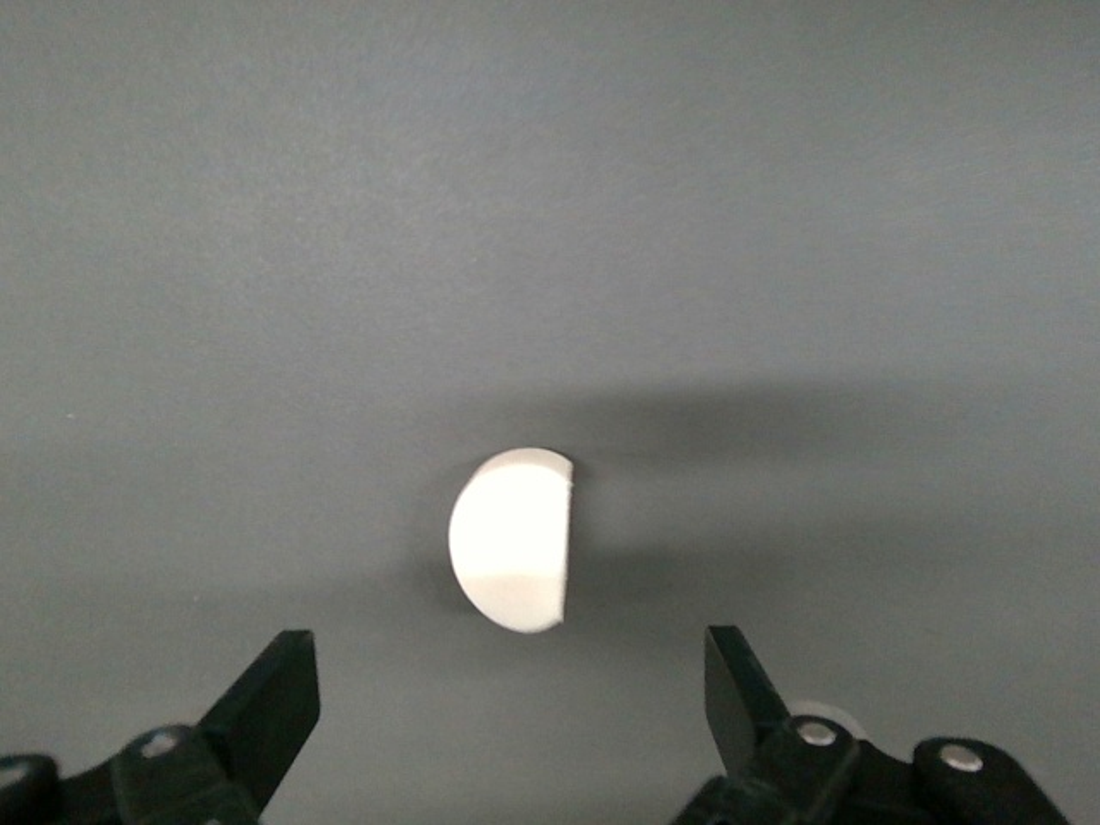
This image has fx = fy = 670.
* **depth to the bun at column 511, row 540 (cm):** 23.4
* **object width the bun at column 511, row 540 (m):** 0.044
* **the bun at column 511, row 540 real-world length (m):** 0.067
